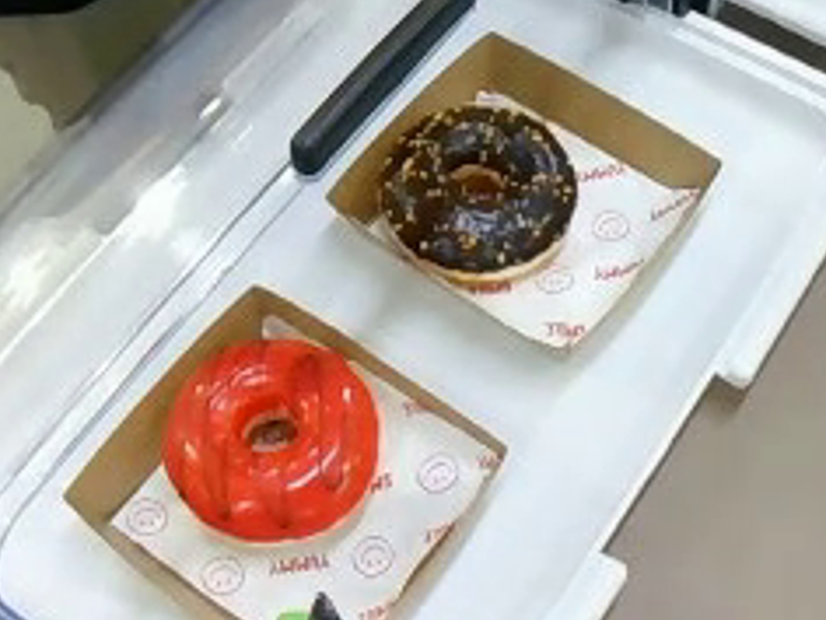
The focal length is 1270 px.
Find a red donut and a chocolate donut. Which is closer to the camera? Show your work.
Red donut: pixel (274, 425), depth ≈ 52.0 cm
Chocolate donut: pixel (474, 187), depth ≈ 59.5 cm
Depths: 52.0 < 59.5
Answer: red donut
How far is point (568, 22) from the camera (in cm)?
65.9
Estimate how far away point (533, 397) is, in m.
0.555
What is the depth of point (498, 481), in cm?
53.1
